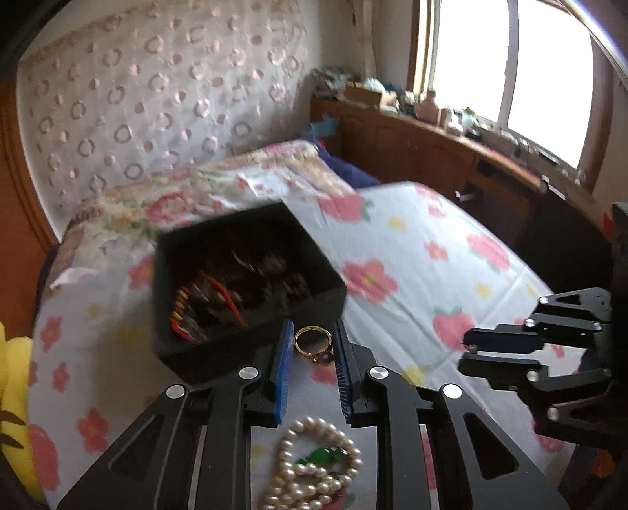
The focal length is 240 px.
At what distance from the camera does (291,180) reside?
955mm

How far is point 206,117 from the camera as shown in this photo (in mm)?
1434

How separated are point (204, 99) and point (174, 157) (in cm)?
50.3

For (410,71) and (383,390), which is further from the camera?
(410,71)

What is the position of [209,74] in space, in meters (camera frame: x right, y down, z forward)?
(-0.755, -1.391, 1.205)

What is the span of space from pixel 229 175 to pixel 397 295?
98.8 cm

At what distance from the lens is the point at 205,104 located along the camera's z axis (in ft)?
4.472

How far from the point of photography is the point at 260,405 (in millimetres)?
68

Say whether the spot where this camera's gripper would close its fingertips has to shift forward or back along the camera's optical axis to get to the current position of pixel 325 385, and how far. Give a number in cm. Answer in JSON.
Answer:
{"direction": "forward", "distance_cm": 2.9}

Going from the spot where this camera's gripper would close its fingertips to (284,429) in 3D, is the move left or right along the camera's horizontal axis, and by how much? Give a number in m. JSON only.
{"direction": "left", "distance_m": 0.019}

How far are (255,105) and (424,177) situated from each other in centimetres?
137.7

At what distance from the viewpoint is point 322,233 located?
282 mm

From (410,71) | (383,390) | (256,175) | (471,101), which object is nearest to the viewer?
(383,390)

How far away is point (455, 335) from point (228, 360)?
0.192 meters

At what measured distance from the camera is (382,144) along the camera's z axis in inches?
55.98

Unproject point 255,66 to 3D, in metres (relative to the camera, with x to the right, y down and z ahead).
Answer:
(-0.444, -1.529, 1.325)

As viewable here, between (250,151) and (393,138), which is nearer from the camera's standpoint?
(393,138)

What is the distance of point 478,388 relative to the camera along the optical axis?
150 mm

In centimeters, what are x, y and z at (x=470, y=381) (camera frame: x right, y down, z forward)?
(13.2, 9.6, 15.5)

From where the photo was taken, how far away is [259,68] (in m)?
1.349

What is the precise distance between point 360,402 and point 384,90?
5.950 ft

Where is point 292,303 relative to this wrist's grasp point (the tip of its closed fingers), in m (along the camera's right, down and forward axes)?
(-0.018, -0.004, 0.073)

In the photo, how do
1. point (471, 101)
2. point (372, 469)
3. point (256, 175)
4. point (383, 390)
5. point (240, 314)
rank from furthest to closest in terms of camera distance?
point (471, 101), point (256, 175), point (240, 314), point (372, 469), point (383, 390)

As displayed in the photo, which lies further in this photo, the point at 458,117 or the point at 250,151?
the point at 250,151

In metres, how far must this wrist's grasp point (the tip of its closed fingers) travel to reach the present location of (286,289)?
0.083

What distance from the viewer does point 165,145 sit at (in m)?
1.384

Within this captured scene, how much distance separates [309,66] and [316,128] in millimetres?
698
